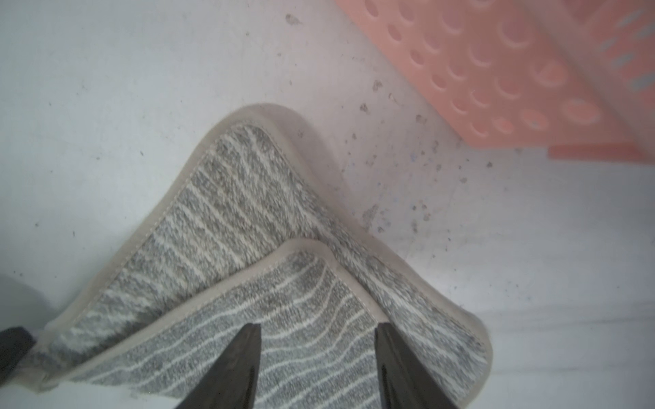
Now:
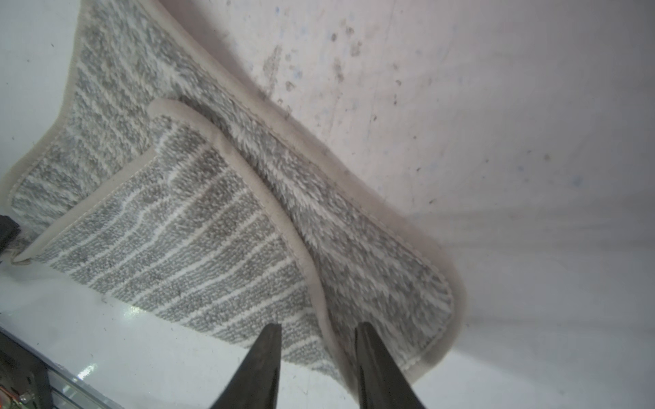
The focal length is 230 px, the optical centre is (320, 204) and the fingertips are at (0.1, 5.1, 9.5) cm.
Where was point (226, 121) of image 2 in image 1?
[337, 245]
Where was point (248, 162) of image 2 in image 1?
[351, 273]
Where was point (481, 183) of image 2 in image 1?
[487, 296]
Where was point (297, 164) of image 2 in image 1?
[395, 277]
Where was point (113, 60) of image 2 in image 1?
[232, 189]
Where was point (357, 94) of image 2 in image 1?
[424, 242]
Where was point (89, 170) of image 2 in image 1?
[176, 276]
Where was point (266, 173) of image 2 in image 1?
[367, 282]
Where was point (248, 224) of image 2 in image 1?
[353, 320]
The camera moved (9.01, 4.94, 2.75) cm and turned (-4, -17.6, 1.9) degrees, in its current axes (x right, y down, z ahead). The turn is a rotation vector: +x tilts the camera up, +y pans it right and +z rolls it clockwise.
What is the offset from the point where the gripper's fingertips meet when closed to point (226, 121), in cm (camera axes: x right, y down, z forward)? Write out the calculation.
Same point in image 1: (337, 245)
Lens distortion: small
Without the rotation = (337, 245) rotated by (4, 17.6, -1.9) degrees = (413, 229)
Parallax in x = 413 - 226 = 187 px
Pixels from centre = 413 - 320 = 93 px
Depth = (focal length · move right - pixels from centre · move ahead) / parallax = (230 · 9.01 - 93 · 2.75) / 187 = (2072.3 - 255.75) / 187 = 1816.55 / 187 = 9.7 cm
Right of the camera ≈ -4.0 cm
Down from the camera ≈ -3.3 cm
Offset = (right, down, depth) - fingertips = (-4.0, -3.3, 9.7) - (0.1, 5.1, 9.5) = (-4.1, -8.4, 0.2) cm
Between the fingers? no
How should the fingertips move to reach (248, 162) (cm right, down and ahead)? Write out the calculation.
Same point in image 1: (351, 273)
Lens distortion: small
Without the rotation = (351, 273) rotated by (4, 17.6, -1.9) degrees = (430, 259)
Parallax in x = 430 - 248 = 182 px
Pixels from centre = 430 - 320 = 110 px
Depth = (focal length · move right - pixels from centre · move ahead) / parallax = (230 · 9.01 - 110 · 2.75) / 182 = (2072.3 - 302.5) / 182 = 1769.8 / 182 = 9.7 cm
Right of the camera = (x - centre x) · depth / focal length = (248 - 320) · 9.7 / 230 = -3.0 cm
Down from the camera = (y - centre y) · depth / focal length = (162 - 204) · 9.7 / 230 = -1.8 cm
Offset = (right, down, depth) - fingertips = (-3.0, -1.8, 9.7) - (0.1, 5.1, 9.5) = (-3.1, -6.9, 0.2) cm
Between the fingers? no
